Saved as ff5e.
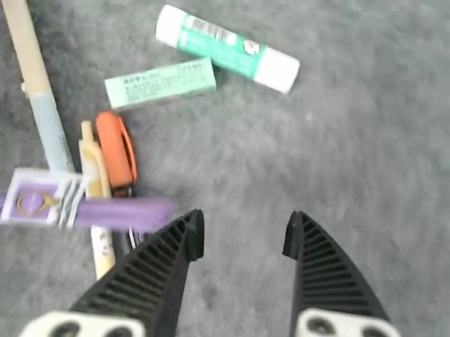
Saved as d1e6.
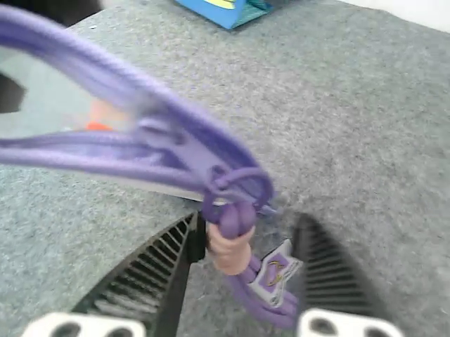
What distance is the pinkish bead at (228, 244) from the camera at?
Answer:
4.8 in.
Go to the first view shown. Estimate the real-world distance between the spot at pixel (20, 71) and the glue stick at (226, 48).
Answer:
4.8 in.
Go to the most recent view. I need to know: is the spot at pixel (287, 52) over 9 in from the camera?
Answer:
Yes.
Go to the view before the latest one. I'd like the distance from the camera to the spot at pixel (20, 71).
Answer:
7.3 in.
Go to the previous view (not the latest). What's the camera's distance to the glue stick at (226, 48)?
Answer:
7.0 in.
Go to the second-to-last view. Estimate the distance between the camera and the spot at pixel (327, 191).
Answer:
7.8 in.
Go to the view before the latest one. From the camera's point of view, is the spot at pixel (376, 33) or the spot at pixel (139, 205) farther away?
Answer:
The spot at pixel (376, 33).
